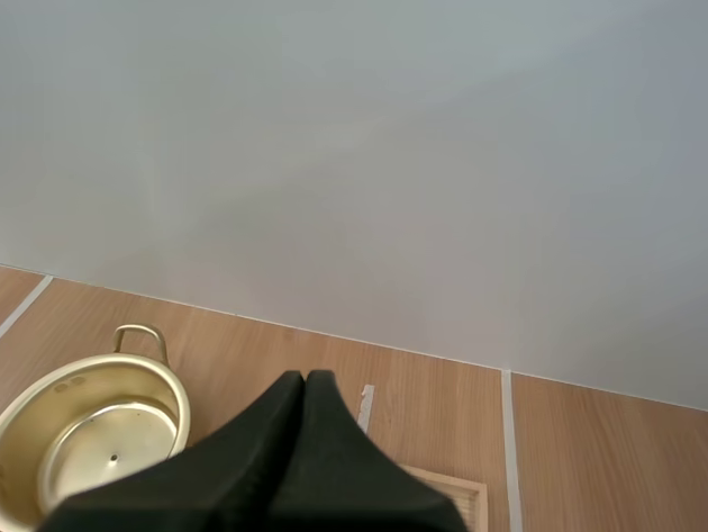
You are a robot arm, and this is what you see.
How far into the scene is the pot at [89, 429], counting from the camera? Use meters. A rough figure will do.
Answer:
0.44 meters
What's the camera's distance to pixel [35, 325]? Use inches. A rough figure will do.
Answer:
21 inches
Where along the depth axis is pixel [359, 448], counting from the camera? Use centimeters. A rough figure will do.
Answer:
7 centimeters
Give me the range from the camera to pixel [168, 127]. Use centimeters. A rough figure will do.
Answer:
37 centimeters
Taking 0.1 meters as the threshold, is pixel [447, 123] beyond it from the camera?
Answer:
yes
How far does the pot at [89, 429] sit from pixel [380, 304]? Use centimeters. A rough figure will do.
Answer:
33 centimeters
